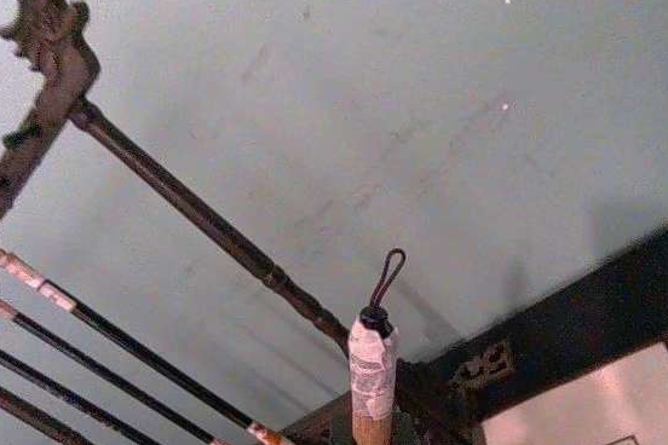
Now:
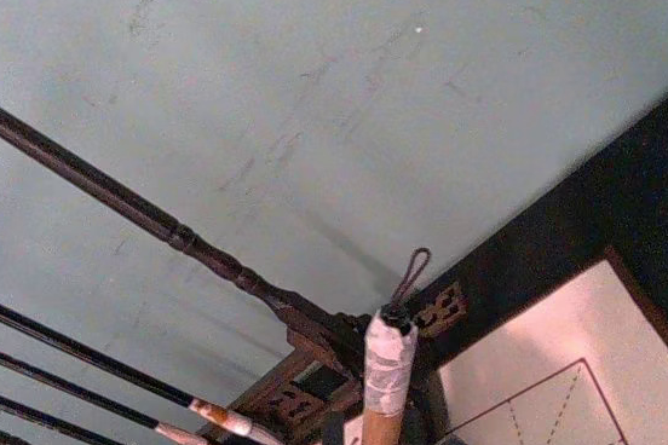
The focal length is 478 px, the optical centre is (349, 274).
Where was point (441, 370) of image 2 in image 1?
[485, 423]
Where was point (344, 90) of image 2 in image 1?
[427, 151]
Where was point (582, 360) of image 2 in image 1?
[632, 438]
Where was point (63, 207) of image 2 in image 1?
[149, 223]
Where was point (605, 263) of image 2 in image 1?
[662, 346]
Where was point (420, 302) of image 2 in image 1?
[467, 353]
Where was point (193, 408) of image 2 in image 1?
[250, 430]
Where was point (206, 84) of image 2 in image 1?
[301, 131]
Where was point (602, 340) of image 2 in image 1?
[653, 421]
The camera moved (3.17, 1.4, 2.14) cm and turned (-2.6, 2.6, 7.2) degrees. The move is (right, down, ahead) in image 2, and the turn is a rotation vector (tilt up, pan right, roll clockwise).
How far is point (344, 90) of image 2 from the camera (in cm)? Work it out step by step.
Match in image 1: (427, 151)
Lens distortion: small
Without the rotation = (427, 151) rotated by (2.6, -2.6, -7.2) degrees = (388, 121)
Disparity in x = 388 - 344 = 44 px
Pixels from centre = 388 - 349 = 39 px
Depth = (focal length * move right - pixels from centre * move ahead) / disparity = (478 * 3.17 - 39 * 2.14) / 44 = (1515.26 - 83.46) / 44 = 1431.8 / 44 = 32.5 cm
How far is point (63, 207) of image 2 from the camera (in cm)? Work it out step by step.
Match in image 1: (149, 223)
Lens distortion: small
Without the rotation = (149, 223) rotated by (2.6, -2.6, -7.2) degrees = (116, 227)
Disparity in x = 116 - 63 = 53 px
Pixels from centre = 116 - 349 = -233 px
Depth = (focal length * move right - pixels from centre * move ahead) / disparity = (478 * 3.17 - (-233) * 2.14) / 53 = (1515.26 - (-498.62)) / 53 = 2013.88 / 53 = 38.0 cm
